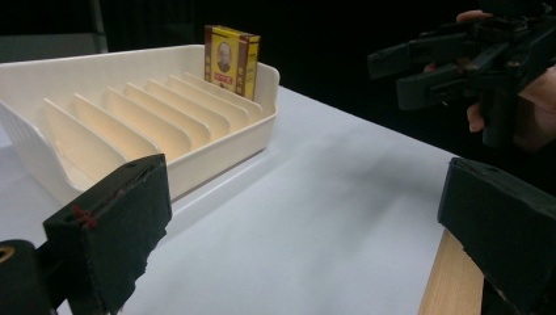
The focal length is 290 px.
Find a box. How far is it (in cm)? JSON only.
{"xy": [230, 43], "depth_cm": 30.7}
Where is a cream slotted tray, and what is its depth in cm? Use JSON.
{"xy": [180, 114], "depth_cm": 26.5}
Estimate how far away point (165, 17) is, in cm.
210.6
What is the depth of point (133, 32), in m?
2.11
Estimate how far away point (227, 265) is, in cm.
21.1
